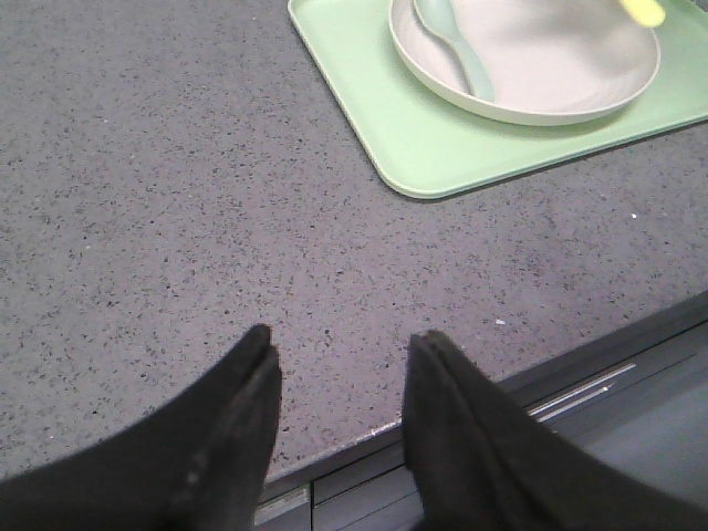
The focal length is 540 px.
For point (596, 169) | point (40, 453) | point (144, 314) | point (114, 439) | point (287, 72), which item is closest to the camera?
point (114, 439)

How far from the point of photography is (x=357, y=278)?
1.112 feet

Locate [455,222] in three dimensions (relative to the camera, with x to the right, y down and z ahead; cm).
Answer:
(6.8, -1.2, 36.8)

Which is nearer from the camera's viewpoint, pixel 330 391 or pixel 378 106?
pixel 330 391

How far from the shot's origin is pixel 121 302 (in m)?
0.320

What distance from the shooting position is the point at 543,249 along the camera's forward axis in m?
0.359

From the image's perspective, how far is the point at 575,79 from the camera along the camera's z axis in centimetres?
45.6

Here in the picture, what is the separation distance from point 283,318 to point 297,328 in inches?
0.41

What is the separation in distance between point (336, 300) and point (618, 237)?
0.196 m

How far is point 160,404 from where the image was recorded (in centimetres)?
28.6

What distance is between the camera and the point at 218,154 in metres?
0.394

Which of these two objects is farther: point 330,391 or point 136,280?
point 136,280

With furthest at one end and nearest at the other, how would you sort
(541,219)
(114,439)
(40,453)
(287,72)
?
1. (287,72)
2. (541,219)
3. (40,453)
4. (114,439)

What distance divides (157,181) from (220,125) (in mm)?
68

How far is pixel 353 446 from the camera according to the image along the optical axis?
281mm

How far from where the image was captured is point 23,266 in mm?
332

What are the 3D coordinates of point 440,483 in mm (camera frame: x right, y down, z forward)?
(15, 43, 96)

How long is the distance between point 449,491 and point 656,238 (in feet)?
1.106

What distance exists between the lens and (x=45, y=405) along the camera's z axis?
0.931ft

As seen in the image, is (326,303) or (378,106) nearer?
(326,303)

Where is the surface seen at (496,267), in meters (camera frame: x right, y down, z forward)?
(0.091, 0.017, 0.349)

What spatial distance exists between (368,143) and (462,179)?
2.85 inches

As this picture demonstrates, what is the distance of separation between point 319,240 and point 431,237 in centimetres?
7.5
